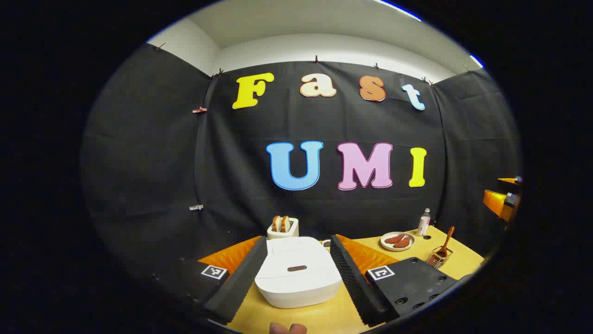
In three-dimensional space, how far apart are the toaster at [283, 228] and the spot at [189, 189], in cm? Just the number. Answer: 64.3
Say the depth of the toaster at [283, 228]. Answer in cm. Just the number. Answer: 66.2
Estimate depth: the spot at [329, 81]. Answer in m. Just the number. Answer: 0.810
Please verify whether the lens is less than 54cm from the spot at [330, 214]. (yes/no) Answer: No
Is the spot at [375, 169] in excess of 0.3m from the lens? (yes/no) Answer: Yes
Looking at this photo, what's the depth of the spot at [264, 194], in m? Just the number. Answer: 0.848
